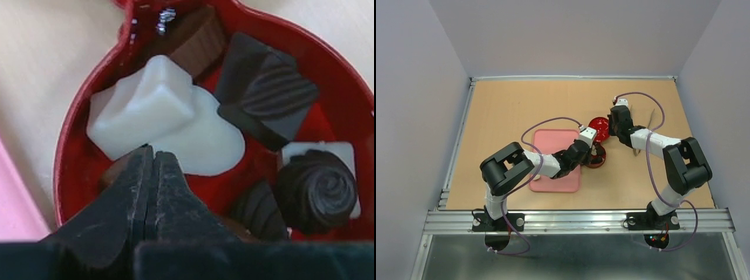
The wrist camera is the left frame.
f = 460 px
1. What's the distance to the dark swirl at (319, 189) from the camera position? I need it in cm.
14.5 cm, roughly.
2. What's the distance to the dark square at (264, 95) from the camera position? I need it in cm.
14.8 cm, roughly.
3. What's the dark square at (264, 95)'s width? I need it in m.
About 0.031 m across.
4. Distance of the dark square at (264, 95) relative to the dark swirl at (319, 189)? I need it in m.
Roughly 0.034 m.
